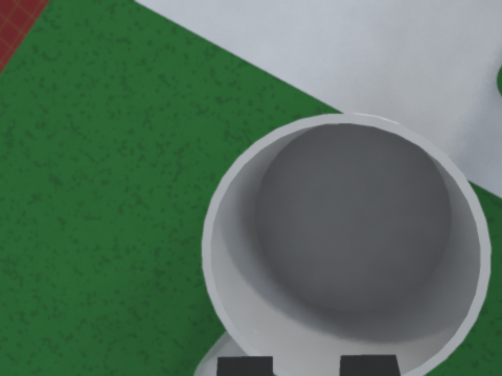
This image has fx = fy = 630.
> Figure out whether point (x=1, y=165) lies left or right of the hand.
Left.
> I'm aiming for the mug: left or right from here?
Right.
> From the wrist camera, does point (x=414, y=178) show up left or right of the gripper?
Right.
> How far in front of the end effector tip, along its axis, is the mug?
0.126 m.
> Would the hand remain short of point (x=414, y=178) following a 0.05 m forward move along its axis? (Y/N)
Y.
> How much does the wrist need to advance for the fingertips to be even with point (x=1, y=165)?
0.171 m.
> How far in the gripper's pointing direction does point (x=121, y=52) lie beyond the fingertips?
0.184 m.
